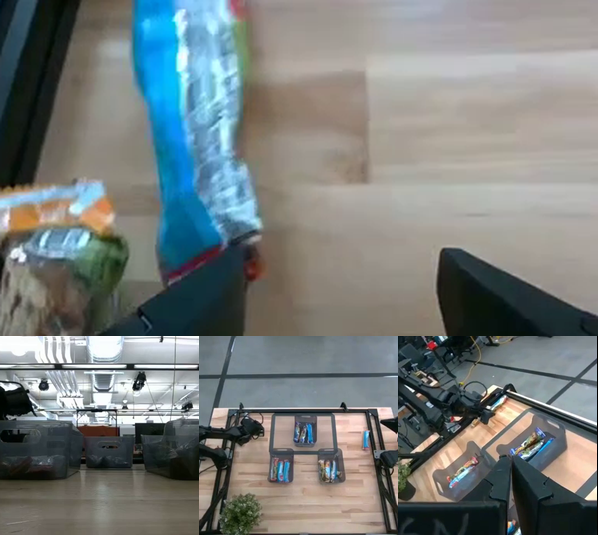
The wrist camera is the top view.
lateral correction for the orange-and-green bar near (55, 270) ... left by 2.6 inches
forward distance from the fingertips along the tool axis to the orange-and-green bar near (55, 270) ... 0.2 inches
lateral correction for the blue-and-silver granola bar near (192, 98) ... left
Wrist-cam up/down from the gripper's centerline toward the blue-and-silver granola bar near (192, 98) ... up
